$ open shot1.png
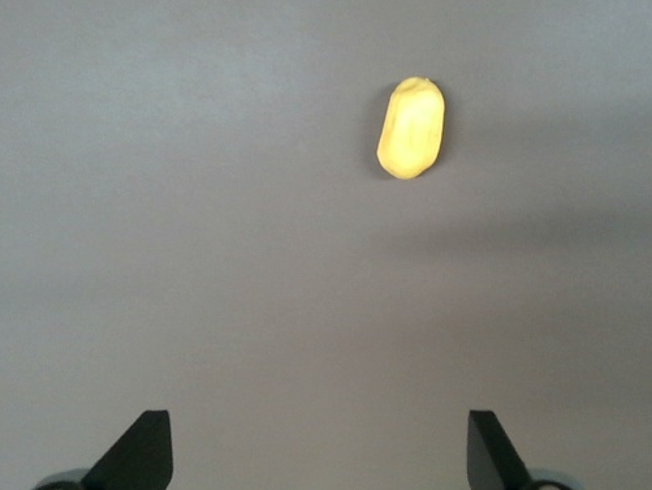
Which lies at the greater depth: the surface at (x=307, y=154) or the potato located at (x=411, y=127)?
Looking at the surface at (x=307, y=154) and the potato located at (x=411, y=127), the one further back is the surface at (x=307, y=154).

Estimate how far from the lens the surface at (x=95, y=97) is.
Along the camera's viewing axis, the surface at (x=95, y=97) is 51.8 cm out.

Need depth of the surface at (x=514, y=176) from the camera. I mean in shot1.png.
The depth at the surface at (x=514, y=176) is 49.3 cm.

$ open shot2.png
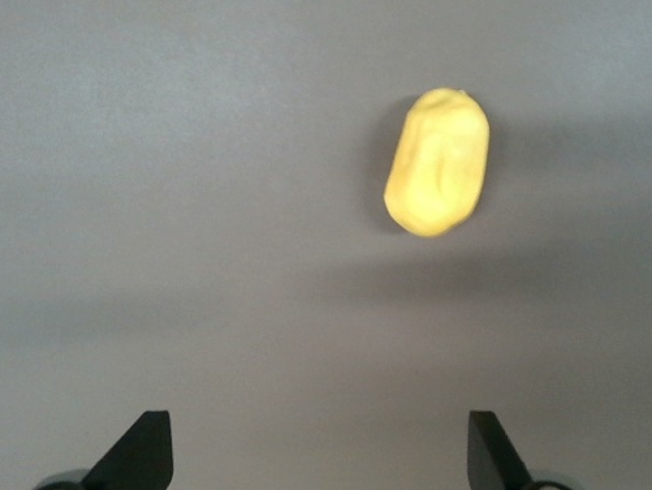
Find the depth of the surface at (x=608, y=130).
The distance between the lens and the surface at (x=608, y=130) is 32.4 cm.

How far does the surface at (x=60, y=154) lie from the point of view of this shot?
Along the camera's viewing axis, the surface at (x=60, y=154) is 35.6 cm out.

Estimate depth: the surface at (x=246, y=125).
The distance from the camera to the surface at (x=246, y=125) is 34.3 cm.

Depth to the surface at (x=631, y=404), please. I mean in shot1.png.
The picture puts the surface at (x=631, y=404) at a depth of 53.7 cm.

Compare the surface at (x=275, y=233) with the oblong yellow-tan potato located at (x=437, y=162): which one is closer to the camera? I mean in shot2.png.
In the depth comparison of the surface at (x=275, y=233) and the oblong yellow-tan potato located at (x=437, y=162), the closer one is the oblong yellow-tan potato located at (x=437, y=162).

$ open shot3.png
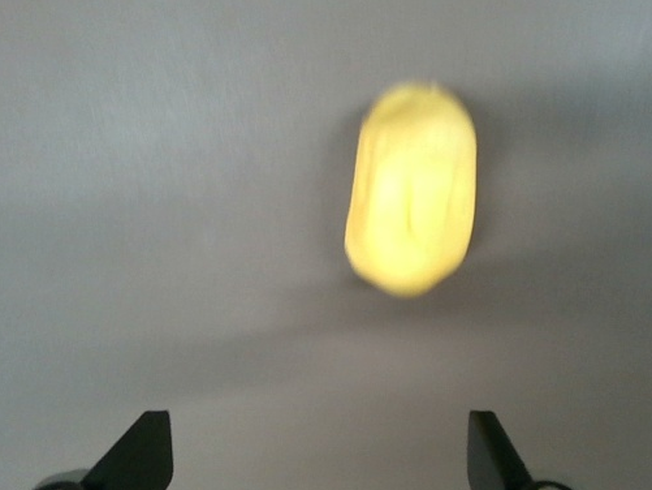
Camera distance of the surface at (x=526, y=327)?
The distance between the lens and the surface at (x=526, y=327) is 26.0 cm.

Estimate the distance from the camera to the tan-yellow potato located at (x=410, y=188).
Seen from the camera, the tan-yellow potato located at (x=410, y=188) lies at a depth of 22.0 cm.

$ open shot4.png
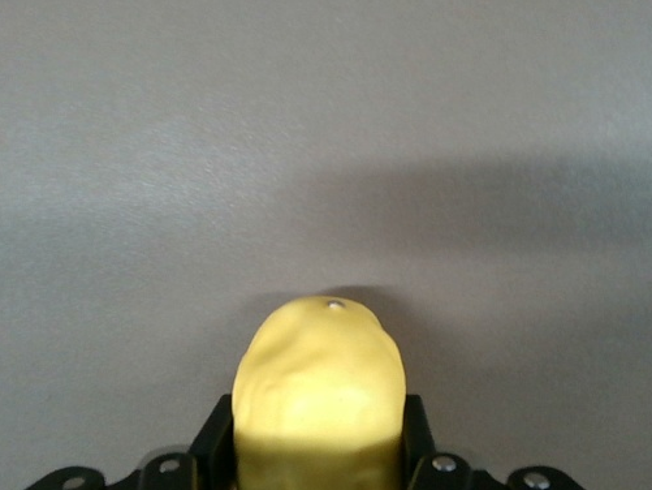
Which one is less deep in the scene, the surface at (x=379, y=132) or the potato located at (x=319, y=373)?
Between the surface at (x=379, y=132) and the potato located at (x=319, y=373), the one more in the foreground is the potato located at (x=319, y=373).

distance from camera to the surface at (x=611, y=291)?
Measured from the camera, the surface at (x=611, y=291) is 16.1 cm away.

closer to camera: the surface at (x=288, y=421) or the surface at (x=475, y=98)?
From the camera's viewpoint, the closer of the surface at (x=288, y=421) and the surface at (x=475, y=98) is the surface at (x=288, y=421).

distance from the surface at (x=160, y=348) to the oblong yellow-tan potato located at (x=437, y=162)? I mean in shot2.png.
Taking depth into account, the surface at (x=160, y=348) and the oblong yellow-tan potato located at (x=437, y=162) are 24.3 cm apart.

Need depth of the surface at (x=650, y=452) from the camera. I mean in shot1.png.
Along the camera's viewing axis, the surface at (x=650, y=452) is 54.9 cm out.

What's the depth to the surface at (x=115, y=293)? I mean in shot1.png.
The z-distance from the camera to the surface at (x=115, y=293) is 56.9 cm.

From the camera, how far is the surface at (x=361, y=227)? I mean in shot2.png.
From the lens, the surface at (x=361, y=227) is about 35.1 cm away.

